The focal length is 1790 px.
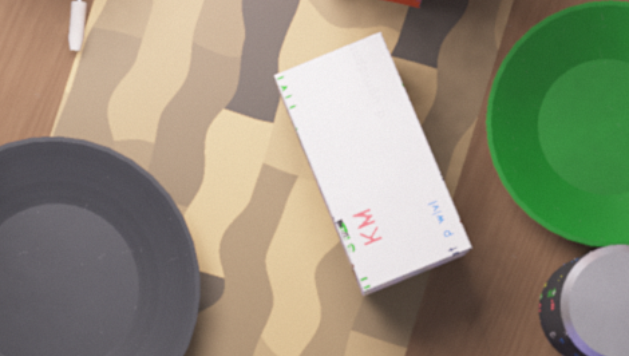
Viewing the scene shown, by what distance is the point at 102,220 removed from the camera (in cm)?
110.5

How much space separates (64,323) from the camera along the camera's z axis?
1.099 metres

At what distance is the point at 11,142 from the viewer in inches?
42.93

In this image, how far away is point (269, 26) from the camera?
111.9cm

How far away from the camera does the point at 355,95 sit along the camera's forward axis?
1041mm

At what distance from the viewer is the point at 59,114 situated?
1116mm

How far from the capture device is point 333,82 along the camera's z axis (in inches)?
41.02
